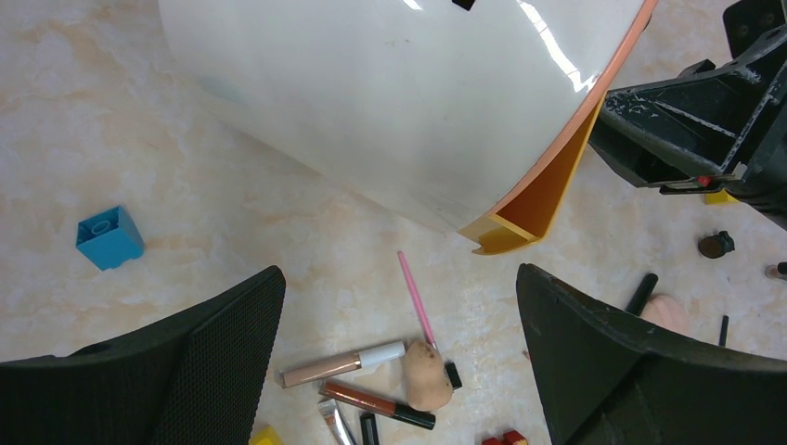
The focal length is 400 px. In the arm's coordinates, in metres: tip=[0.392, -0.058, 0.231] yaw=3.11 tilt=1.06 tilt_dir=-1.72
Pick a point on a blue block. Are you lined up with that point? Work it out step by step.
Blue block: at (110, 245)
Where the gripper would land if lowered straight down: (349, 285)
Error right in the image ~ -0.179 m
Error up in the image ~ 0.026 m
Image right, in the arm's axes = (cos(yaw), sin(yaw)) = (cos(3.11), sin(3.11)) = (-1.000, 0.032)
Image up, in the arm's axes = (-sin(yaw), cos(yaw)) = (-0.032, -1.000)
Move = error right * image right + error up * image up = -0.179 * (-1.000, 0.032) + 0.026 * (-0.032, -1.000) = (0.178, -0.032) m
Target = tip + move = (0.392, -0.058) + (0.178, -0.032) = (0.570, -0.090) m
Distance to move = sqrt(0.178**2 + (-0.032)**2) = 0.181 m
Lined up (within 0.02 m)? 0.181 >= 0.02, so no
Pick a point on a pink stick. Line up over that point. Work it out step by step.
Pink stick: at (403, 261)
Where the gripper would land if lowered straight down: (349, 285)
Error right in the image ~ 0.047 m
Error up in the image ~ 0.022 m
Image right, in the arm's axes = (cos(yaw), sin(yaw)) = (cos(3.11), sin(3.11)) = (-1.000, 0.032)
Image up, in the arm's axes = (-sin(yaw), cos(yaw)) = (-0.032, -1.000)
Move = error right * image right + error up * image up = 0.047 * (-1.000, 0.032) + 0.022 * (-0.032, -1.000) = (-0.048, -0.020) m
Target = tip + move = (0.392, -0.058) + (-0.048, -0.020) = (0.344, -0.078) m
Distance to move = sqrt((-0.048)**2 + (-0.020)**2) = 0.052 m
Lined up before moving (within 0.02 m)? 0.052 >= 0.02, so no
